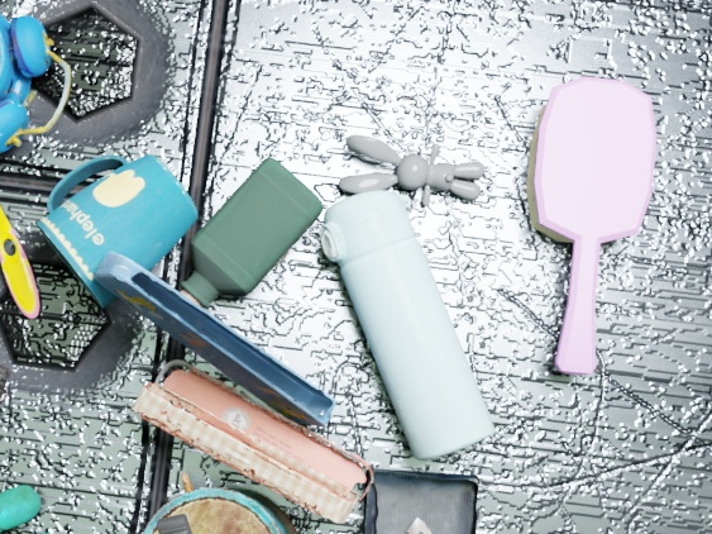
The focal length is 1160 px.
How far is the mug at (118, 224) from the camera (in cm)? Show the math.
Edge pixels: (65, 262), (171, 173)
Actual size across the view ≈ 10.7 cm
Apparent size = √((171 − 65)² + (262 − 173)²) = 138 px
Distance = focal length × actual size ÷ apparent size = 1160 × 10.7 ÷ 138 = 89.9 cm
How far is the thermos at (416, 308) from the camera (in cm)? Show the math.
Edge pixels: (352, 196), (454, 452)
Actual size across the view ≈ 21.1 cm
Apparent size = √((454 − 352)² + (452 − 196)²) = 276 px
Distance = focal length × actual size ÷ apparent size = 1160 × 21.1 ÷ 276 = 88.7 cm
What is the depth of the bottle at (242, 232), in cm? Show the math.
Edge pixels: (299, 180), (191, 297)
Actual size across the view ≈ 12.3 cm
Apparent size = √((299 − 191)² + (297 − 180)²) = 159 px
Distance = focal length × actual size ÷ apparent size = 1160 × 12.3 ÷ 159 = 89.7 cm
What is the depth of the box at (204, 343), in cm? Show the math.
Edge pixels: (101, 262), (328, 423)
Actual size across the view ≈ 20.6 cm
Apparent size = √((328 − 101)² + (423 − 262)²) = 278 px
Distance = focal length × actual size ÷ apparent size = 1160 × 20.6 ÷ 278 = 86.0 cm
